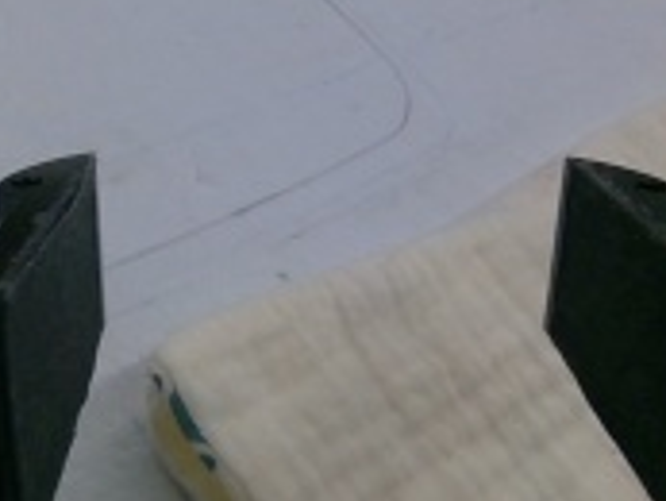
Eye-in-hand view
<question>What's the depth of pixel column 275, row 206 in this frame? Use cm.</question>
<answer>Maybe 19.3 cm.</answer>
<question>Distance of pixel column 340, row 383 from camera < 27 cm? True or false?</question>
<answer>true</answer>
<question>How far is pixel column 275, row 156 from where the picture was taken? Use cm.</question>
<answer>About 20.3 cm.</answer>
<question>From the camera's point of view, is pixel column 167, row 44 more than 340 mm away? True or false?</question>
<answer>false</answer>
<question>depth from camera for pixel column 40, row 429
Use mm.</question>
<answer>The depth is 76 mm.</answer>
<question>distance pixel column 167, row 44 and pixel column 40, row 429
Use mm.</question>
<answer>Looks like 158 mm.</answer>
